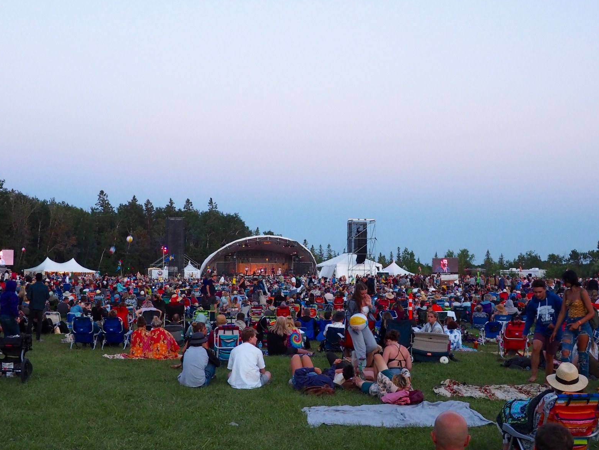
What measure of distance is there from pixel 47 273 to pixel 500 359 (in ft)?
105

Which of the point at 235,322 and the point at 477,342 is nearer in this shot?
the point at 235,322

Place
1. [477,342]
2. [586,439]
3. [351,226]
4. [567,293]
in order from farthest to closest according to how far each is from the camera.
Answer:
1. [351,226]
2. [477,342]
3. [567,293]
4. [586,439]

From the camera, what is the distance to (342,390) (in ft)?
25.8

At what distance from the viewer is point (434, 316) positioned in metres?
11.7

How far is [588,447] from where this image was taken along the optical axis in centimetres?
494

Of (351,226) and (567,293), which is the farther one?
(351,226)

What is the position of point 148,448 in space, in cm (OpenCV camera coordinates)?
(-125, 186, 514)

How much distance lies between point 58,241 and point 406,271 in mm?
37184

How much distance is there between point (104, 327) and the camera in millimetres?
11916

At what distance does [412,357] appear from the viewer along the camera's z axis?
34.7 ft

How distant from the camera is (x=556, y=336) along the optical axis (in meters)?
7.89

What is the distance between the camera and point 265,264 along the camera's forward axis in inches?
2492

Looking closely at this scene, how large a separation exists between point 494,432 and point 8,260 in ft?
170

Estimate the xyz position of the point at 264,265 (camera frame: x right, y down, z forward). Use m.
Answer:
(-3.50, 4.10, 63.26)

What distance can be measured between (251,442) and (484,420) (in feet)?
7.80

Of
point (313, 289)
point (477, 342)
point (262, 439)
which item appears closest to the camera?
point (262, 439)

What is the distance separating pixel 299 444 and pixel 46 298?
796 cm

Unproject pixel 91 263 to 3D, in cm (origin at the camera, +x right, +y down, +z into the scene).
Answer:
(-2345, 437, 6994)

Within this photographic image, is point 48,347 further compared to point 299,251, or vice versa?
point 299,251

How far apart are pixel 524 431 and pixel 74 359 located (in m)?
7.68

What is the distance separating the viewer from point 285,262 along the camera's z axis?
64.0m

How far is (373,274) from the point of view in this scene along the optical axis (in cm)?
3653
